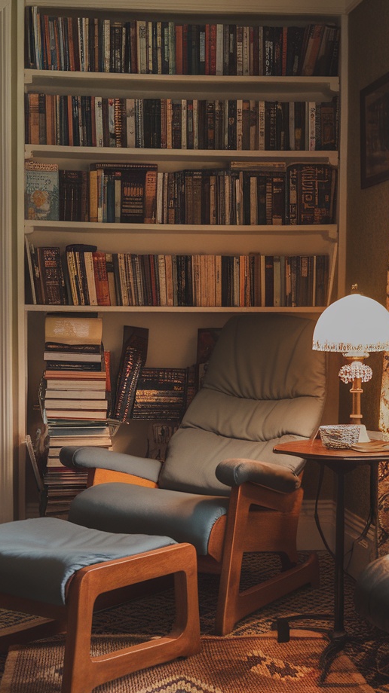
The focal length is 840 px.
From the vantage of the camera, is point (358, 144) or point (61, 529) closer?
point (61, 529)

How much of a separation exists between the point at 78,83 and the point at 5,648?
2.37 m

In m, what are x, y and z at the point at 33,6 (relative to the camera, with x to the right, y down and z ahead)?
(-0.66, -1.40, 3.52)

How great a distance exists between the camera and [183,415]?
3674 mm

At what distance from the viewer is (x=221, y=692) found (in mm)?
2136

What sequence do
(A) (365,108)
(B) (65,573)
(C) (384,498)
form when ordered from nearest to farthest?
(B) (65,573), (C) (384,498), (A) (365,108)

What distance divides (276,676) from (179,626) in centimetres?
30

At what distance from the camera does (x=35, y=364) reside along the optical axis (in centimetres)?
375

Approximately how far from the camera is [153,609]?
285 centimetres

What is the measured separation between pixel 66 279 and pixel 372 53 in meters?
1.53

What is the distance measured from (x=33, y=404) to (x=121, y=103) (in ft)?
4.43

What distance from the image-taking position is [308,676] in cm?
226

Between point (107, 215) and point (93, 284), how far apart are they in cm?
30

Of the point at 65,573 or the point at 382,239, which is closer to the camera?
the point at 65,573

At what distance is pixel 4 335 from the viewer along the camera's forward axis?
3477 millimetres

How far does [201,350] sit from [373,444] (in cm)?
134

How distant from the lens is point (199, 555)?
102 inches

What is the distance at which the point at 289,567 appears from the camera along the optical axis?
304 centimetres

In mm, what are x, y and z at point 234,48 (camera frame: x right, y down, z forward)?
(166, -1257, 3634)

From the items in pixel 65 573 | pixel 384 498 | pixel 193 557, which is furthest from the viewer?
pixel 384 498

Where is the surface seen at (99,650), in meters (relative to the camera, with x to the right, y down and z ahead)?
(-0.28, 0.88, 2.40)

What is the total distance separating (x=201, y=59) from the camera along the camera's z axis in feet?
11.9

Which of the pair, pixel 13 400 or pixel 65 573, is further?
pixel 13 400
